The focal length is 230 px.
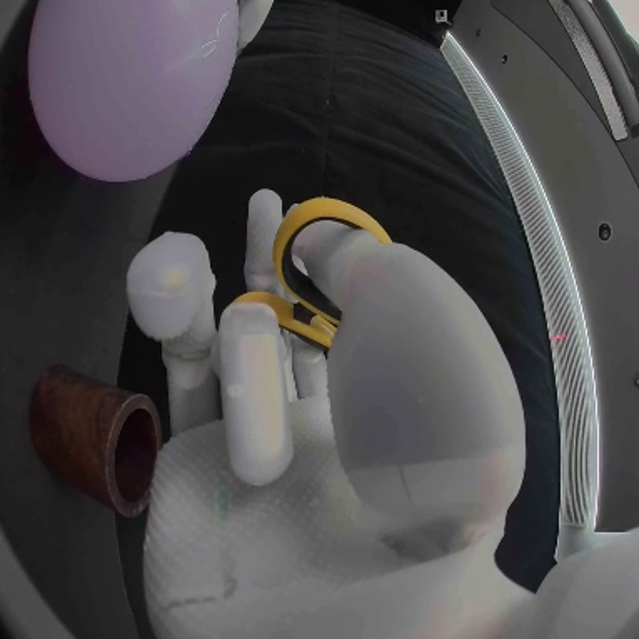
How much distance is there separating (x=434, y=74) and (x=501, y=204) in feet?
3.76

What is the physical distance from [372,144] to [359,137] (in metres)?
0.07

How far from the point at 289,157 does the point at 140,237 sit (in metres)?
0.63

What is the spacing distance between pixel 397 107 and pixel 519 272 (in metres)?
1.05

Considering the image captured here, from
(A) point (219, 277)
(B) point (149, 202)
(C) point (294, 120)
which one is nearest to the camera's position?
(B) point (149, 202)

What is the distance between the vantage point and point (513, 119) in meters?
0.95

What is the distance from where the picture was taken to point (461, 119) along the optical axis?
1.17 m

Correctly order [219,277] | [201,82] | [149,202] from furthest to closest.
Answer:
[219,277]
[149,202]
[201,82]

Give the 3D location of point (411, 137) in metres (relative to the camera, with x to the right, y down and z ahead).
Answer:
(0.470, -0.752, 0.944)

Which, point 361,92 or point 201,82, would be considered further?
point 361,92

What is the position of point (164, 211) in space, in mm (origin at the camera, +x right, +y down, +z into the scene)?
(-499, -259, 585)

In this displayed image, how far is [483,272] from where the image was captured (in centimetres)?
86.8

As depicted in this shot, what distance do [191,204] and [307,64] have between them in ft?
3.06

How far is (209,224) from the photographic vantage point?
0.61 metres

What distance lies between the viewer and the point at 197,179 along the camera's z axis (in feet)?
2.08

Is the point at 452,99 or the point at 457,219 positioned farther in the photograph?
the point at 452,99

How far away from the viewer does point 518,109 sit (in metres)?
0.89

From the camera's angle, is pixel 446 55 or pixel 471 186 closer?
pixel 471 186

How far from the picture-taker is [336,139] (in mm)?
805

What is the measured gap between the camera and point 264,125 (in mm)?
741

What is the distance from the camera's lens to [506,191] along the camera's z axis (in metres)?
1.11

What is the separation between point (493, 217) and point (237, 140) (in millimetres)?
1347

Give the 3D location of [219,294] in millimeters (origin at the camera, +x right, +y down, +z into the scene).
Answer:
(-271, -49, 575)
